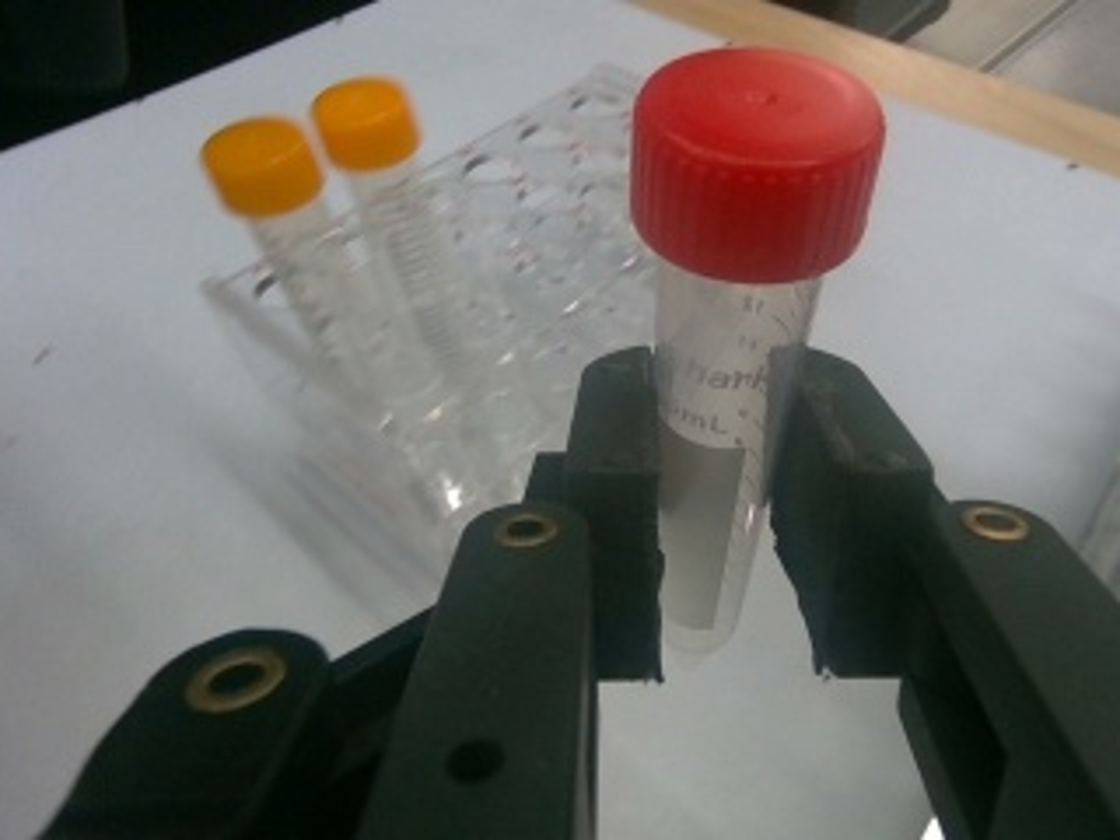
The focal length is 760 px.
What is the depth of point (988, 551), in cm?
6.9
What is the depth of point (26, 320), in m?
0.290
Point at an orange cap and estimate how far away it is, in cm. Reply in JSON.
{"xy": [358, 110], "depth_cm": 15.7}
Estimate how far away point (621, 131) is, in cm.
24.8
